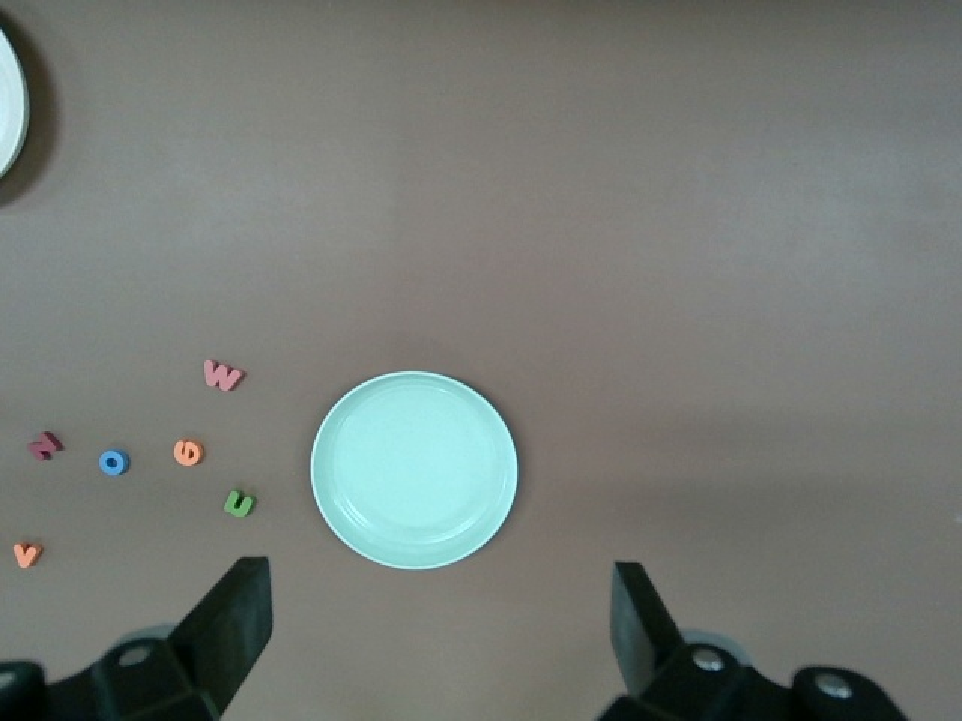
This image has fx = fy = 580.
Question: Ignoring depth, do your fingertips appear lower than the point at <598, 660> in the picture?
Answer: No.

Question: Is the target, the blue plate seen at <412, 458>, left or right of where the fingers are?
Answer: I'd say left.

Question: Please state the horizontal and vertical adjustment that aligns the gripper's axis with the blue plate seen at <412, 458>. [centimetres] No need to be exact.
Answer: Go 6 cm left and 8 cm down.

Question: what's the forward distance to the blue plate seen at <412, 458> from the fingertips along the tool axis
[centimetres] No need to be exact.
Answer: Approximately 41 cm.

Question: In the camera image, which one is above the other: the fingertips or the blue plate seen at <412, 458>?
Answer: The blue plate seen at <412, 458> appears above the fingertips in the camera image.

